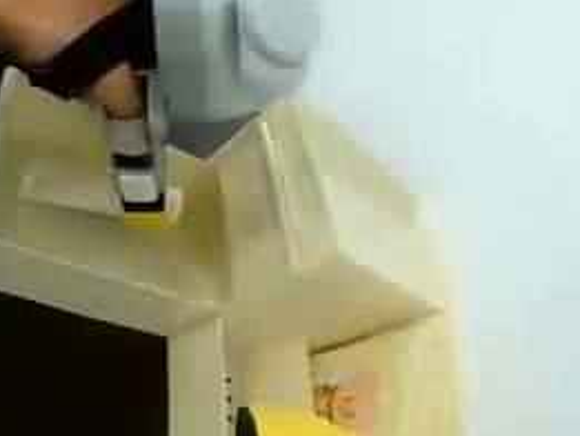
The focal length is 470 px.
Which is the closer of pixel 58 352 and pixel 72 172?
pixel 58 352

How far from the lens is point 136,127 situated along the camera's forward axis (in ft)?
0.696

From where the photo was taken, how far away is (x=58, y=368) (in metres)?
0.240

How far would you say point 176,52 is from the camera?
186 millimetres

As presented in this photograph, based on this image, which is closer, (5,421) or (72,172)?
(5,421)

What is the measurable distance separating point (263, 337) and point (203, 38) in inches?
8.38

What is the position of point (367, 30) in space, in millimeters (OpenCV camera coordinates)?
(119, -244, 600)

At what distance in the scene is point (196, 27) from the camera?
7.16 inches

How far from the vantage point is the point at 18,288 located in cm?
23.1

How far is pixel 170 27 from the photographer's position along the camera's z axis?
18.0 centimetres

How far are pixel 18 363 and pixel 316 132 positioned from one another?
24.3 cm

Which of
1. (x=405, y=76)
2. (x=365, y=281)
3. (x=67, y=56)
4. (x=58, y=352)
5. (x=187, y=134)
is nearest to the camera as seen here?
(x=67, y=56)

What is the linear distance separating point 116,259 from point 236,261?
0.085 m

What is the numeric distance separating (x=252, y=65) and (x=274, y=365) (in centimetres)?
22.1

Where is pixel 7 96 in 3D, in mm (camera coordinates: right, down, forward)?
(-162, -72, 233)

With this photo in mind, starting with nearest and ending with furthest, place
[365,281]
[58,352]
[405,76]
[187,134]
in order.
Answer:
[58,352] → [365,281] → [187,134] → [405,76]

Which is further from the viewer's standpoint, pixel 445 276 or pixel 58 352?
pixel 445 276

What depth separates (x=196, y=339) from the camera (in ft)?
0.991

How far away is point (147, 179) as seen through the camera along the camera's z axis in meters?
0.239

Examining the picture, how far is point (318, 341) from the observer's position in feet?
1.171

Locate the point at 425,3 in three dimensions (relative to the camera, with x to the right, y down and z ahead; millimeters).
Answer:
(191, -257, 541)

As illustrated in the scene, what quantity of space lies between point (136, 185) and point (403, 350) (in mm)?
227

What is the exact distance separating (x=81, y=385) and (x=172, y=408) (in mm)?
68
